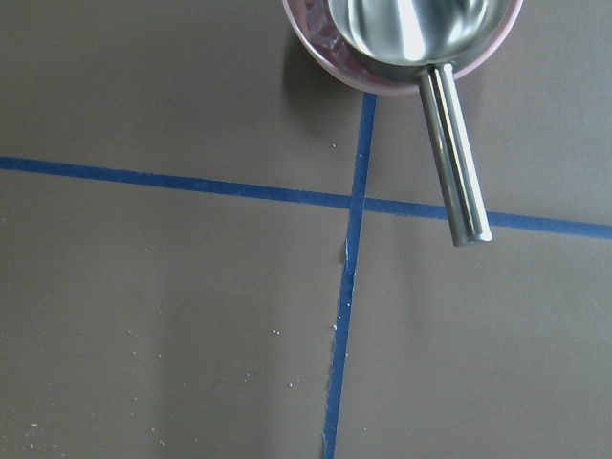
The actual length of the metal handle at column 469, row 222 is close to 0.096 m.
